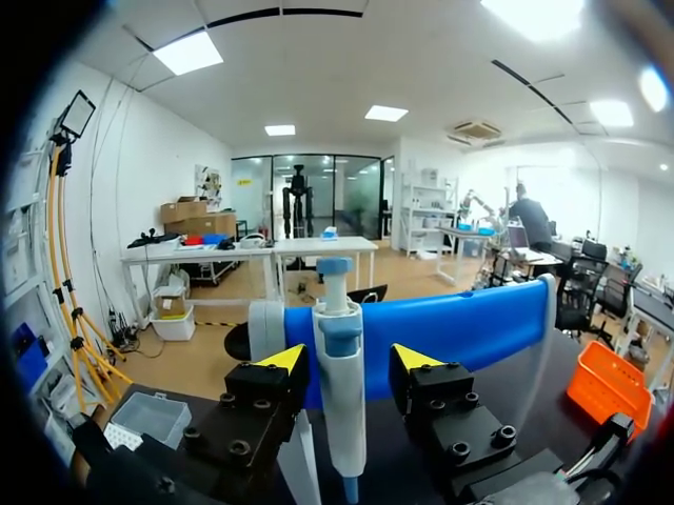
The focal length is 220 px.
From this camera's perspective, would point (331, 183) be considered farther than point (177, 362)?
Yes

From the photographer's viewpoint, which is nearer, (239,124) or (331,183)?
(239,124)

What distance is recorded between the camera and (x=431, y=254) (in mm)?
4310

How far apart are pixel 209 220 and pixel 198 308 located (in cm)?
113.6

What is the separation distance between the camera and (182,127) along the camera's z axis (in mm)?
2312

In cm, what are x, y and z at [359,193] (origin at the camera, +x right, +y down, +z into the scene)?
(29.7, -182.2, 557.7)

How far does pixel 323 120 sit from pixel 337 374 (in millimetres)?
4368

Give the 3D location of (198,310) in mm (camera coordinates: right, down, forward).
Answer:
(-1607, 509, 1978)

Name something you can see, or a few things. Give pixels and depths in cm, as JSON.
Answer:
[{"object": "blue stand", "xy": [463, 328], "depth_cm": 14.6}]

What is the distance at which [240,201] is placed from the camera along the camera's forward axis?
5.132 m

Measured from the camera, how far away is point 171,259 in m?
1.331

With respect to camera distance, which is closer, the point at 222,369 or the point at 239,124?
the point at 222,369

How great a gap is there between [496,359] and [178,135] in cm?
402.9

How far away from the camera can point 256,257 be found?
151.0 cm

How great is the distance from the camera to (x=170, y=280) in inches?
77.26

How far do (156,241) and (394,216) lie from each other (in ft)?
14.741

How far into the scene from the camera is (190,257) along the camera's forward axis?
132.8cm

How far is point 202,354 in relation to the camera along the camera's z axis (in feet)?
4.512
